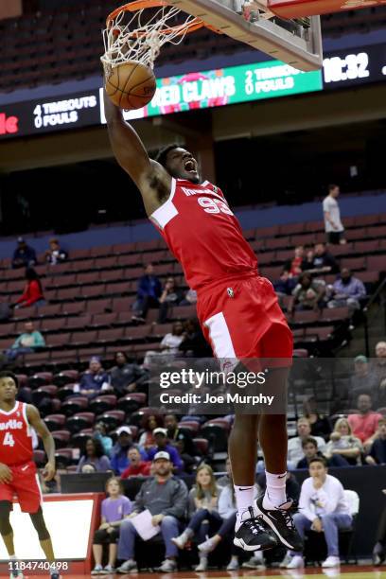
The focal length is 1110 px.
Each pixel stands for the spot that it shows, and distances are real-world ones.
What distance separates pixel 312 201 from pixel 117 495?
12352 millimetres

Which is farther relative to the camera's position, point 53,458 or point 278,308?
point 53,458

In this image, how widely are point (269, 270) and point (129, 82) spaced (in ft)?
44.6

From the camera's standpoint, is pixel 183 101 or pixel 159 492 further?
pixel 183 101

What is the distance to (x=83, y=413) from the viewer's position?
16047mm

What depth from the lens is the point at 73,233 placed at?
25.3 m

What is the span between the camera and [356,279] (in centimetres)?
1727

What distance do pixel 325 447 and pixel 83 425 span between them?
4.64 metres

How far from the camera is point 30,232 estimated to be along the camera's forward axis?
26.4m

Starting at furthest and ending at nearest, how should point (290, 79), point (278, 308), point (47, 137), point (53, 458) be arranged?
point (47, 137) → point (290, 79) → point (53, 458) → point (278, 308)

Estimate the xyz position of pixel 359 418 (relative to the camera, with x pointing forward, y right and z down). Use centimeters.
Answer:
(1245, 187, 145)

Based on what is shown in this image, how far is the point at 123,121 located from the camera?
228 inches

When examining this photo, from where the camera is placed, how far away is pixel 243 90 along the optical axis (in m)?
21.1

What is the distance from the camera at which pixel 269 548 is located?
539cm

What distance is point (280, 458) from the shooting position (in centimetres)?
567

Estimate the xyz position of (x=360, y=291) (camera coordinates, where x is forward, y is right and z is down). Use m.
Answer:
(17.05, 2.58, 0.04)

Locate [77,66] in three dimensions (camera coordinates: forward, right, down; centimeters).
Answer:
(2400, -251, -483)

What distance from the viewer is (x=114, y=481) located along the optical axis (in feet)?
40.3

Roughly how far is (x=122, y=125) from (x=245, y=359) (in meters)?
1.37

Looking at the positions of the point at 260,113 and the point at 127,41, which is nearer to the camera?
the point at 127,41

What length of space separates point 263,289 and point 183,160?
85cm

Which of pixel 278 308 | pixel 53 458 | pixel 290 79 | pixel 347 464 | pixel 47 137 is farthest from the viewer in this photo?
pixel 47 137

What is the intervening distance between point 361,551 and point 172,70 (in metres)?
12.4
